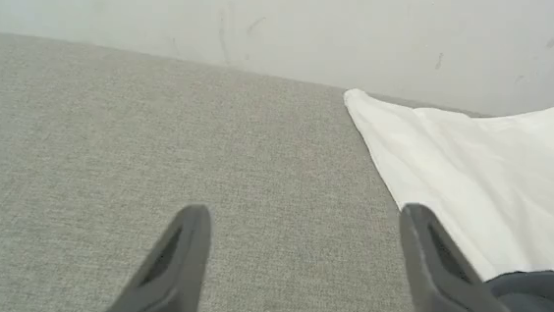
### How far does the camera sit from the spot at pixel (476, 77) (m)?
0.588

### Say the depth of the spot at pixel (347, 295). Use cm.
22.1

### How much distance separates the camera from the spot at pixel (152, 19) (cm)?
58.7

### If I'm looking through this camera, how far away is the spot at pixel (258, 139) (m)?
0.326

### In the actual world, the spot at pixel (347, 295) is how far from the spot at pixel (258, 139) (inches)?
5.4

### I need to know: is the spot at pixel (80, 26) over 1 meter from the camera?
No.

